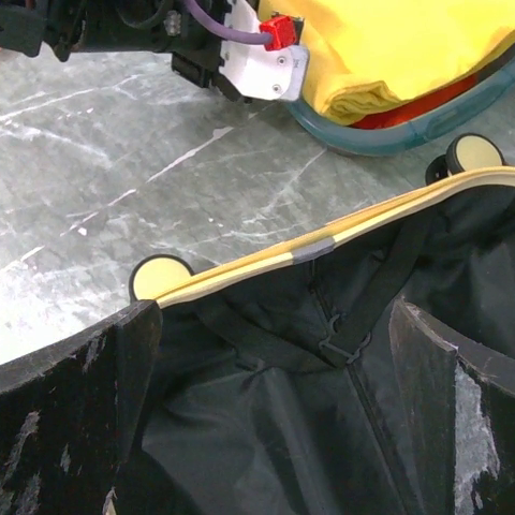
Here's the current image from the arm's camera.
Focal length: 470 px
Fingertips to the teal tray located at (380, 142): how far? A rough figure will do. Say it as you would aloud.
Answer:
twenty-seven centimetres
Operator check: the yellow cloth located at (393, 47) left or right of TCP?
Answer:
right
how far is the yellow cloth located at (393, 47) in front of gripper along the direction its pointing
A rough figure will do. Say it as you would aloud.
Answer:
thirty-three centimetres
